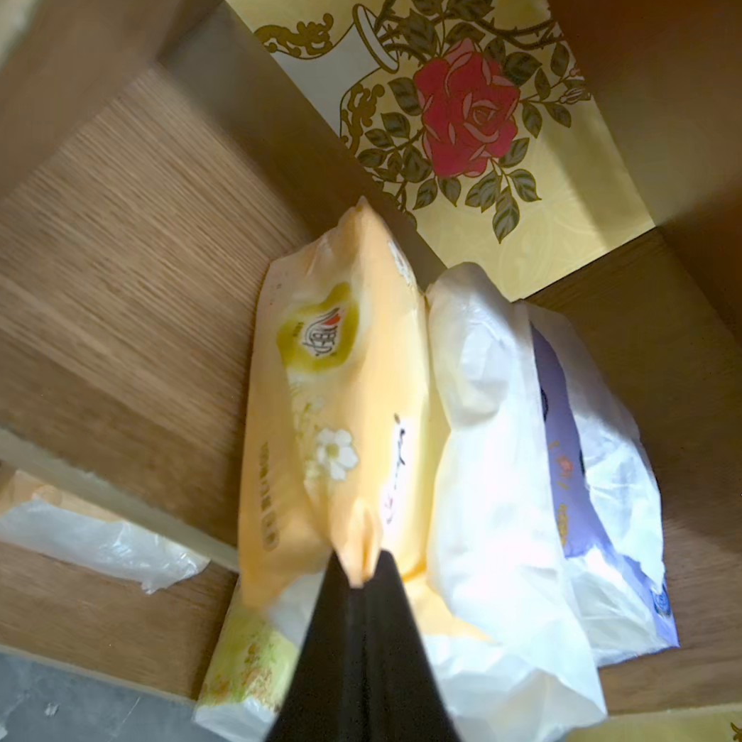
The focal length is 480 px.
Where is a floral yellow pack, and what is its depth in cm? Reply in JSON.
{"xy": [332, 474], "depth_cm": 9.6}
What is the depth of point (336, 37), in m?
0.463
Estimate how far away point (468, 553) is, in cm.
11.0
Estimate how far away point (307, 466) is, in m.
0.102
